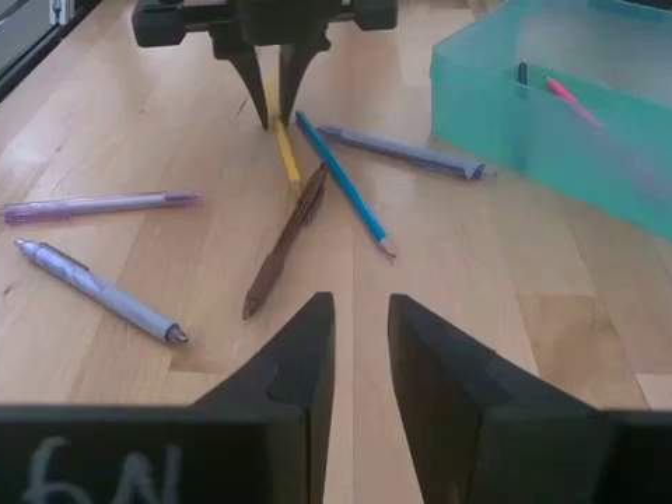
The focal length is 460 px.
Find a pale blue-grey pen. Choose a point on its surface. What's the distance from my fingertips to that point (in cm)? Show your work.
Where the fingertips would meet: at (362, 328), depth ≈ 10.9 cm
Pale blue-grey pen: at (437, 161), depth ≈ 33.4 cm
Ahead = object depth − fingertip depth = 33.4 − 10.9 = 22.5 cm
Right of the fingertips ≈ 7.7 cm
Down from the fingertips ≈ -8.4 cm
Distance = √(ahead² + right² + down²) = √(22.5² + 7.7² + (-8.4)²) = 25.2 cm
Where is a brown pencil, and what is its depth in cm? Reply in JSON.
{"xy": [312, 191], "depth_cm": 32.1}
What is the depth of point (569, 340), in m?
0.240
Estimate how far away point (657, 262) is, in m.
0.276
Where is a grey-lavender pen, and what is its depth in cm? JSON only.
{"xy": [45, 256], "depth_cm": 27.6}
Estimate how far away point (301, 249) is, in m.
0.288
